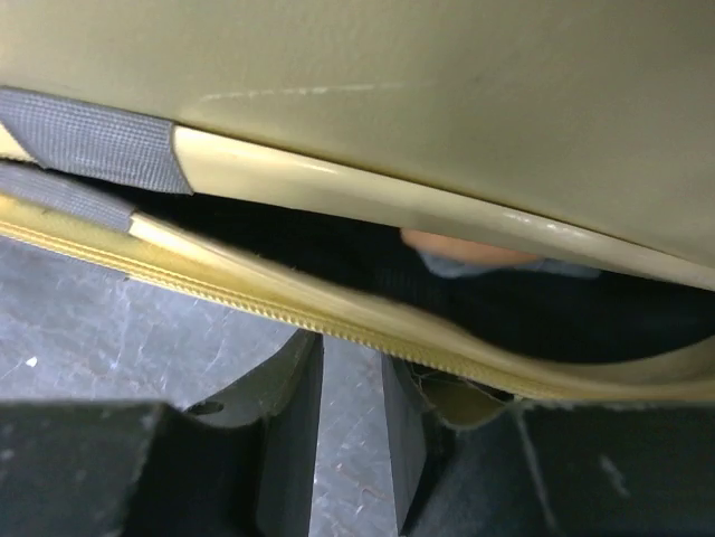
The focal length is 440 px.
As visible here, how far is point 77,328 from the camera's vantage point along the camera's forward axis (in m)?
0.21

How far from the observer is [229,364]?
21.0 centimetres

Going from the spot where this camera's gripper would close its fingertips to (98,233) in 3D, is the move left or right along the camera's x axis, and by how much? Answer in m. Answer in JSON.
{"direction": "left", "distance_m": 0.053}

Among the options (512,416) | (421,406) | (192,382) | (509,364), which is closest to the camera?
(512,416)

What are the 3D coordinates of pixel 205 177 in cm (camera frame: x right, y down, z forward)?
(-3.0, -1.8, 8.5)

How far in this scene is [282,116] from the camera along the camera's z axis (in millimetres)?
76

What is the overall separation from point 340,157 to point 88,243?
5.7 cm

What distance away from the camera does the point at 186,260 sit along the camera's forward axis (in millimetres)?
91

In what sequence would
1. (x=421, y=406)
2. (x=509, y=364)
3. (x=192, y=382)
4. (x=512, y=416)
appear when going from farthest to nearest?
(x=192, y=382)
(x=509, y=364)
(x=421, y=406)
(x=512, y=416)

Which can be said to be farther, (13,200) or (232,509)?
(13,200)

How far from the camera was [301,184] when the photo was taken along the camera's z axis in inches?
3.25

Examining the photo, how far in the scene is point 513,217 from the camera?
3.22 inches

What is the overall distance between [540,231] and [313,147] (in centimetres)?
4.5

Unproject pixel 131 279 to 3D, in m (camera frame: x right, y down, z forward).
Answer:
(-0.109, 0.004, 0.209)

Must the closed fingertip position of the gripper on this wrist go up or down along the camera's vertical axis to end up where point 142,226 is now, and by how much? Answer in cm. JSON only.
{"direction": "up", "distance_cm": 2.6}

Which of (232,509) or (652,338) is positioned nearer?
(232,509)

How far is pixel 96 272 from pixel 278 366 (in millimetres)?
157

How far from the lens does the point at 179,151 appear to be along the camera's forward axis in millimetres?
81

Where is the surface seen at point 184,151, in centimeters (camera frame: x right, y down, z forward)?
(-3.2, -2.2, 8.1)

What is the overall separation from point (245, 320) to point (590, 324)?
15.1 centimetres

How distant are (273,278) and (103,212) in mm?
39

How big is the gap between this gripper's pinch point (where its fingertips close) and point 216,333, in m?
0.09

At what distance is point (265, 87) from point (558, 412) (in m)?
0.07

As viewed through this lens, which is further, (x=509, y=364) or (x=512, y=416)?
(x=509, y=364)

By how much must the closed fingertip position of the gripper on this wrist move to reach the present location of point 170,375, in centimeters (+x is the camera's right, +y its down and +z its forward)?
(-8.9, 3.4, 6.1)

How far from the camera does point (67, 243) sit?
0.09 meters

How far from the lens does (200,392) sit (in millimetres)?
211
